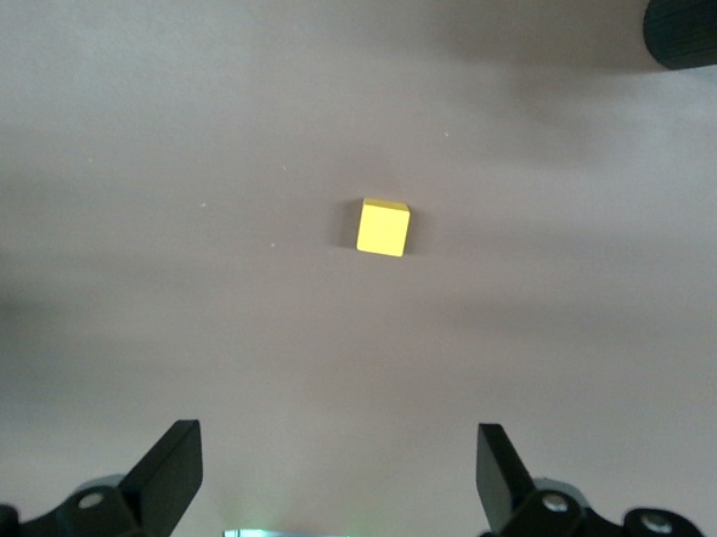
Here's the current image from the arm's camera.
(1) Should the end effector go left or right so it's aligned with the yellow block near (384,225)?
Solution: Right.
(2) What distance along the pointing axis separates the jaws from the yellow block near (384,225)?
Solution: 0.340 m.
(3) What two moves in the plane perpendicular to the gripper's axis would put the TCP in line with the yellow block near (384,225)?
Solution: 0.024 m to the right, then 0.062 m up.
